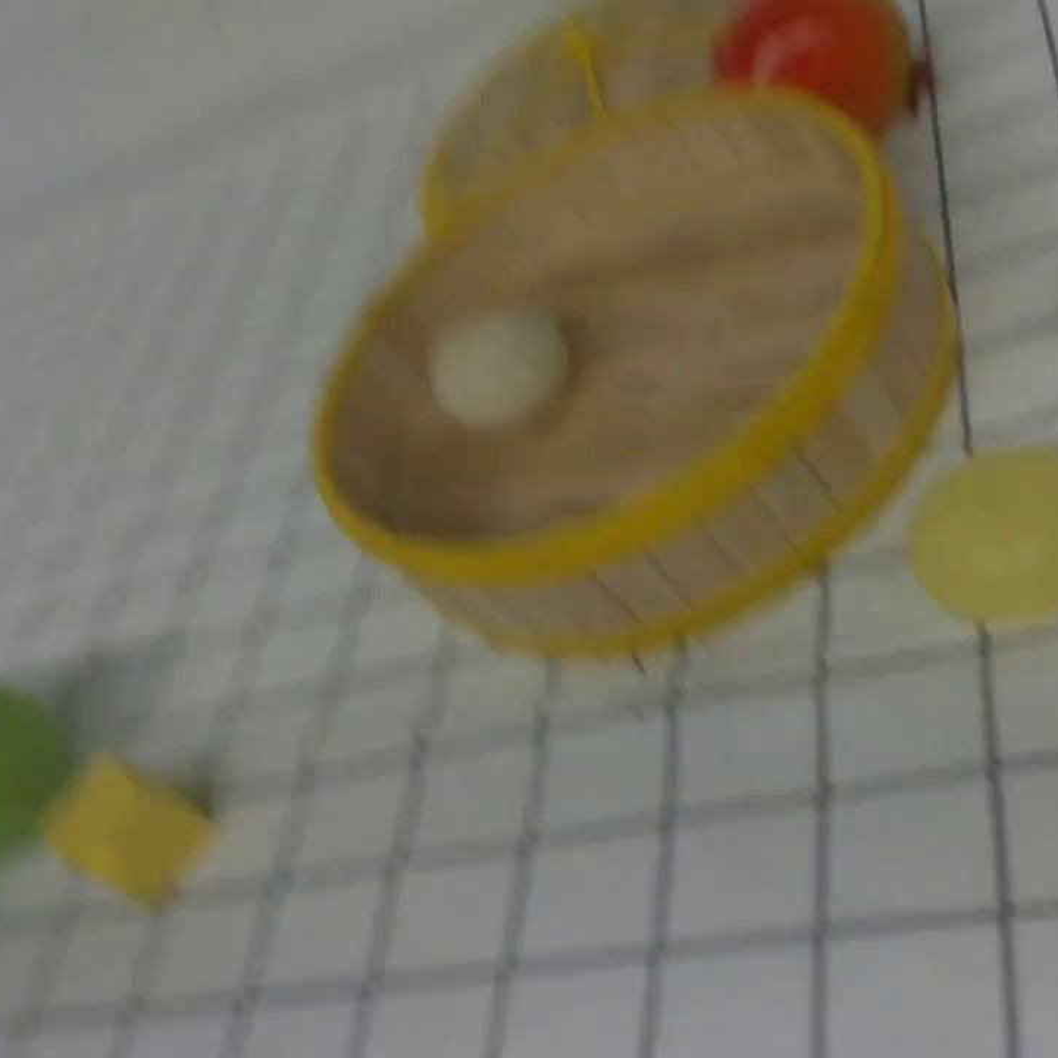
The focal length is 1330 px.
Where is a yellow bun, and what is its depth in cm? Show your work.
Location: (1014, 534)
Edges: (985, 452), (1042, 621)
Size in pixels = √((1042 - 985)² + (621 - 452)²) = 178 px
Physical size ≈ 4.8 cm
Depth = focal length × physical size / size in pixels = 1330 × 4.8 / 178 = 35.9 cm
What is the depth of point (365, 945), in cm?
45.8
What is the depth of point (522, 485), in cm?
47.3
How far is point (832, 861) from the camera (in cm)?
36.0
